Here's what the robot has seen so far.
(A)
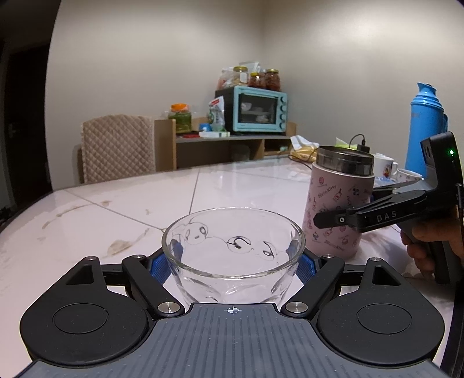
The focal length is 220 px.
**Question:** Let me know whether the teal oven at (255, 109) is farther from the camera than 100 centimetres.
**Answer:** yes

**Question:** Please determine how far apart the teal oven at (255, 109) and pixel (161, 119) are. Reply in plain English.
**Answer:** Best guess: 59.6 centimetres.

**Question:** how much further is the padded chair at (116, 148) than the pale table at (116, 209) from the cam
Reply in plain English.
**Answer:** 67.8 centimetres, approximately.

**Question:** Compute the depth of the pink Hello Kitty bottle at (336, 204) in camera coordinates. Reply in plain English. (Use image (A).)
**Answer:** Roughly 21.9 centimetres from the viewpoint.

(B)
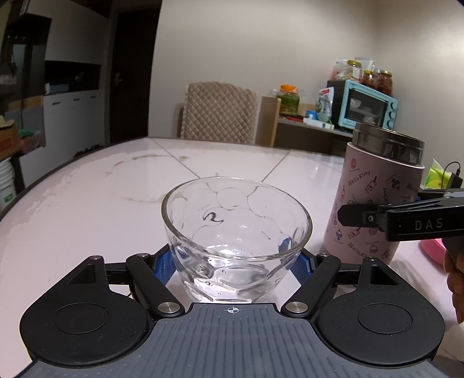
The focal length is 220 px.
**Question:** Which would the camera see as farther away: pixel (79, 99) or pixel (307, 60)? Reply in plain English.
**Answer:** Farther: pixel (79, 99)

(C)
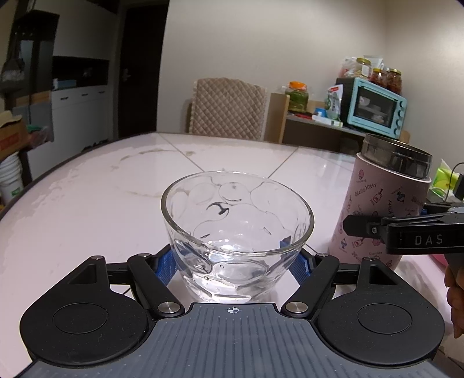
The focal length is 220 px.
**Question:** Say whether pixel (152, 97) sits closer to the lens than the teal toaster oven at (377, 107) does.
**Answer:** no

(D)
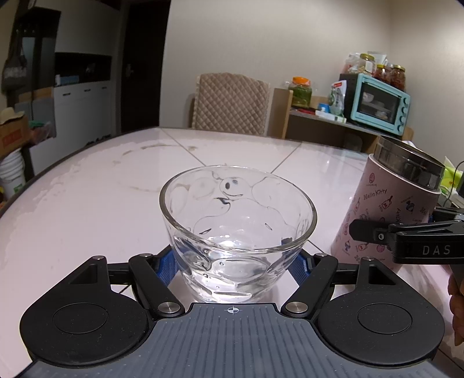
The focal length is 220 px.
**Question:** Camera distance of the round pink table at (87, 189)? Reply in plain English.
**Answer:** Around 26.6 centimetres.

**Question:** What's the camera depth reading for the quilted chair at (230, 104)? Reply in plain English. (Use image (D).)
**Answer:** It's roughly 113.6 centimetres from the lens.

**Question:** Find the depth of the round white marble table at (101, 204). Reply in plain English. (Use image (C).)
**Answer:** 24.9 centimetres.

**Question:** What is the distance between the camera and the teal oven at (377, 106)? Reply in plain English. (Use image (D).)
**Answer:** Maybe 100.0 centimetres.

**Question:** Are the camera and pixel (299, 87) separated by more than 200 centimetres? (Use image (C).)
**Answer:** no

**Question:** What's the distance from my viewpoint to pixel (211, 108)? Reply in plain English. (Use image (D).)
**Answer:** It's 113.5 centimetres away.

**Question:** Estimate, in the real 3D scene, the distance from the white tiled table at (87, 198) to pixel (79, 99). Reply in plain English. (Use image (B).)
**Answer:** roughly 235.9 centimetres

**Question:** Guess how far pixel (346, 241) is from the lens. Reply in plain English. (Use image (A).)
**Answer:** Depth: 22.7 centimetres.

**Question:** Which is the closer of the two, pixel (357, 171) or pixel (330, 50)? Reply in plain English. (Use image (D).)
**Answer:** Pixel (357, 171) is closer.

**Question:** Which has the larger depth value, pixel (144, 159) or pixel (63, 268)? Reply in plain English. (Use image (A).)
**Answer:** Pixel (144, 159) is further away.

